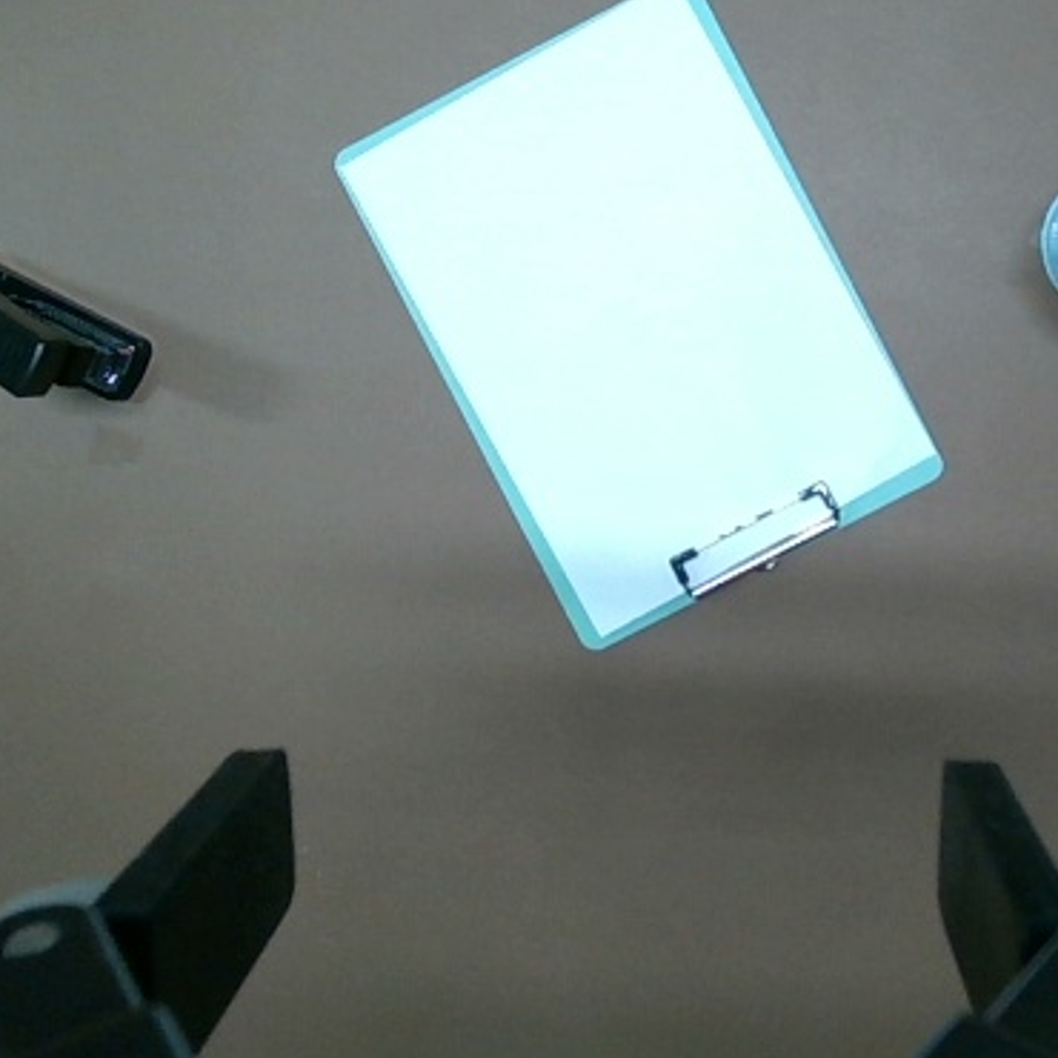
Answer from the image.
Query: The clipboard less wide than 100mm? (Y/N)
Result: N
